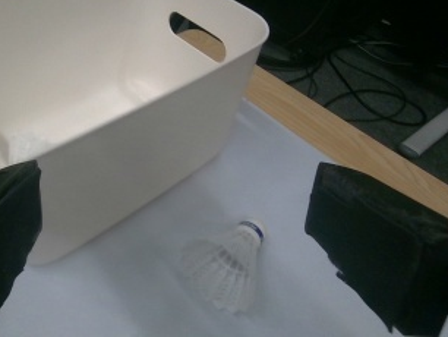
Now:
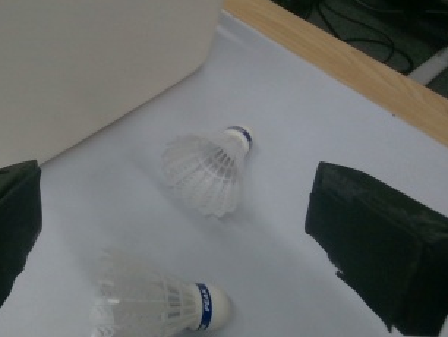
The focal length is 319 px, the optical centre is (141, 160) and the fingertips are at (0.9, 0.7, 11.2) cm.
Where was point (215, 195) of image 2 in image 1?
[229, 288]
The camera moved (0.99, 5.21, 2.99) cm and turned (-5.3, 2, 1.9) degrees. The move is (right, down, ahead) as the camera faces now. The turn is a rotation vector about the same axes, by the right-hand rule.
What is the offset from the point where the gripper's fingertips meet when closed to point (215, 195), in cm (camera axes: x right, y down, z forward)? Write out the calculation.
In image 1: (229, 288)
Lens distortion: small
Corrected for the turn = (229, 288) rotated by (5.3, -2, -1.9) degrees = (218, 251)
Shift in y = 251 − 195 = 56 px
Pixels from centre = 251 − 160 = 91 px
Depth = (focal length × move down − pixels from centre × move ahead) / shift = (319 × 5.21 − 91 × 2.99) / 56 = (1661.99 − 272.09) / 56 = 1389.9 / 56 = 24.8 cm
Right of the camera = (x − centre x) × depth / focal length = (215 − 141) × 24.8 / 319 = 5.8 cm
Down from the camera = (y − centre y) × depth / focal length = (195 − 160) × 24.8 / 319 = 2.7 cm
From the fingertips = (right, down, depth) − fingertips = (5.8, 2.7, 24.8) − (0.9, 0.7, 11.2) = (4.9, 2.0, 13.6) cm
Between the fingers? no
